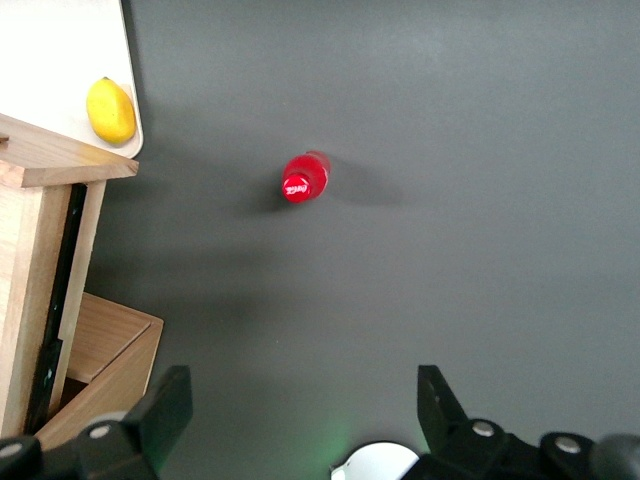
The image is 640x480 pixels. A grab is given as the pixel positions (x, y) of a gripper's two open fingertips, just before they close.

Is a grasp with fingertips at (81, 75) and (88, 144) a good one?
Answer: No

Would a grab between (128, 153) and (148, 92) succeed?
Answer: No

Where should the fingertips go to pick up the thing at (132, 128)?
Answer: [[109, 75], [124, 144]]

